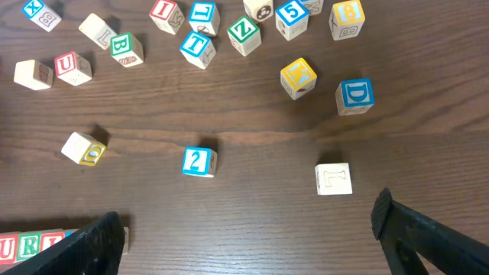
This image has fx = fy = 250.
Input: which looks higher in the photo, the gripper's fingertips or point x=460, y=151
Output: point x=460, y=151
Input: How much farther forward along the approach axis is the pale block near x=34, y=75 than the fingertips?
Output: 26.6 centimetres
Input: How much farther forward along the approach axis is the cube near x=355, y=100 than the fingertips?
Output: 17.9 centimetres
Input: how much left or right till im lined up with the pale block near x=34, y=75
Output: 28.5 centimetres left
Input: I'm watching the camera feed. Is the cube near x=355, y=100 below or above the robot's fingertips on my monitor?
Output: above
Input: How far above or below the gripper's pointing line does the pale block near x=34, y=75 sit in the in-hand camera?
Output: 0.8 centimetres up
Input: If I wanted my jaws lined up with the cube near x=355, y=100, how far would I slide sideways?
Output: 11.7 centimetres right
